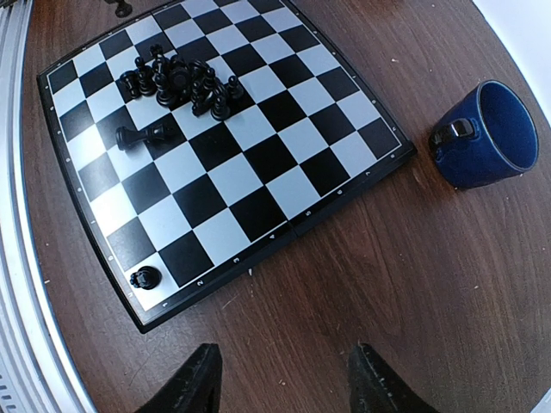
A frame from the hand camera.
Input: How big is the sideways gap from the hand to the small glossy black pawn at (146, 279), and which way?
A) left by 9.8 cm
B) right by 9.8 cm
Output: A
Input: How much lateral travel brings the tool tip in line with the dark blue mug at (483, 144)?
A) left by 16.2 cm
B) right by 16.2 cm
Output: B
Input: The board at (195, 206) — how much sideways and how much up or down to line up?
A) right by 6.5 cm / up by 0.0 cm
B) left by 6.5 cm / up by 0.0 cm
Output: B
Input: Say the depth of the small glossy black pawn at (146, 279).
A) 50.0 cm
B) 19.1 cm
C) 30.9 cm
Output: B
Input: Measured only along the gripper's pointing direction, how far away from the fingertips is the dark blue mug at (483, 144)?
A) 13.5 cm
B) 25.9 cm
Output: A
Input: Find how much the dark blue mug at (483, 144) is above or below the end effector axis, per the wrist camera.
A) up by 5.4 cm
B) down by 5.4 cm
Output: A
